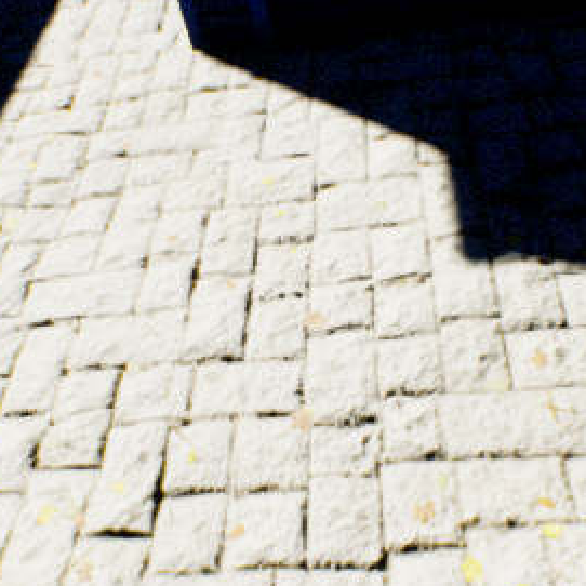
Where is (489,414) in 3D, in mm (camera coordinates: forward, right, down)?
(3710, 1054, 639)

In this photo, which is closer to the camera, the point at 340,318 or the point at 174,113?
the point at 340,318

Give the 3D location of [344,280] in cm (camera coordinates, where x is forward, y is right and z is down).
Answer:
(445, 34, -9)

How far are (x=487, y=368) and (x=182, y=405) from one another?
176 cm

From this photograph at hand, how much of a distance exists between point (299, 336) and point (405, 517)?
49.8 inches

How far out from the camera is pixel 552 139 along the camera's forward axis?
4958 millimetres

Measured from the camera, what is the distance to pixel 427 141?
5169mm

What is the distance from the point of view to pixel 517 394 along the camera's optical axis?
375 centimetres

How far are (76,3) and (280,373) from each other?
558cm

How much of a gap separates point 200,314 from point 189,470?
107 centimetres

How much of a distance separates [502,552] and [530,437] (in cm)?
62

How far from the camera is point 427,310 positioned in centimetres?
420

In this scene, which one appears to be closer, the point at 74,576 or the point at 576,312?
the point at 74,576

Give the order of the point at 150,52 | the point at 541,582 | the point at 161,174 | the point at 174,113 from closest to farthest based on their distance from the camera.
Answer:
the point at 541,582, the point at 161,174, the point at 174,113, the point at 150,52

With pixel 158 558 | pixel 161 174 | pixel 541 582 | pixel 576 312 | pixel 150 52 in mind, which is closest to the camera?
pixel 541 582

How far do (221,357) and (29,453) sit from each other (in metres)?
1.22

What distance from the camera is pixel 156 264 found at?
4818mm

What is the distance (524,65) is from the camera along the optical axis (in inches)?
219

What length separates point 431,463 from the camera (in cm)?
359

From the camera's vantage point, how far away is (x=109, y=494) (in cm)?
379

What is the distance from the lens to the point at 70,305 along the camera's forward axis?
4.71 metres

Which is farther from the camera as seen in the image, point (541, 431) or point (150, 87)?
point (150, 87)

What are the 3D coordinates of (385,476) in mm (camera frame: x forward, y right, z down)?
(3588, 482, 938)
